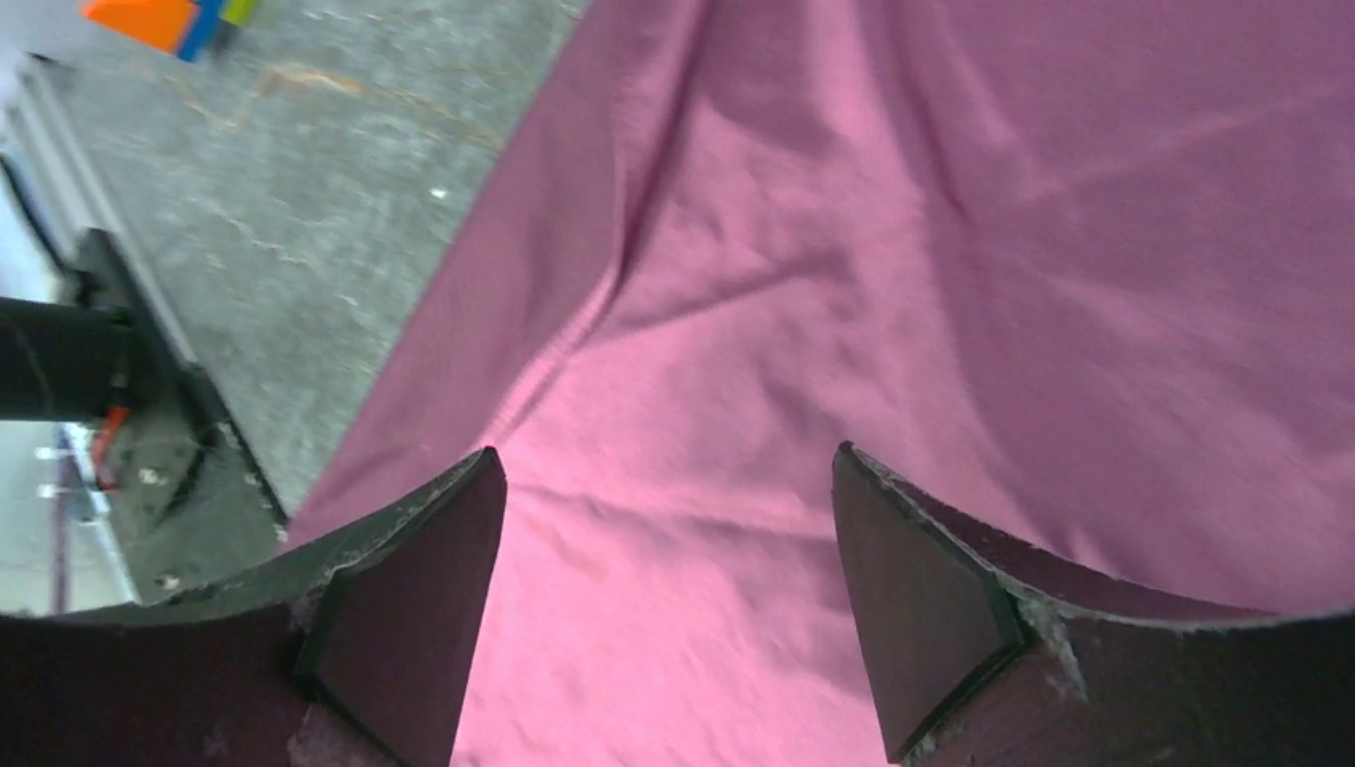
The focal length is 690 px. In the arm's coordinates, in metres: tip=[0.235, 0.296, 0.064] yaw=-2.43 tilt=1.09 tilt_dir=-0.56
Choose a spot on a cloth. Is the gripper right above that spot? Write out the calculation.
Cloth: at (948, 232)
Where the gripper would land: (765, 466)
Error right in the picture: about 0.052 m
Error up in the picture: about 0.060 m
Picture right, in the arm's axes = (cos(yaw), sin(yaw)) = (cos(-2.43), sin(-2.43)) = (-0.757, -0.653)
Picture up, in the arm's axes = (-sin(yaw), cos(yaw)) = (0.653, -0.757)
Move = error right * picture right + error up * picture up = 0.052 * (-0.757, -0.653) + 0.060 * (0.653, -0.757) = (0.000, -0.079) m
Goal = tip + move = (0.235, 0.296) + (0.000, -0.079) = (0.235, 0.217) m
Distance to move = sqrt(0.000^2 + (-0.079)^2) = 0.079 m
Lined up (within 0.02 m)? 0.079 >= 0.02, so no
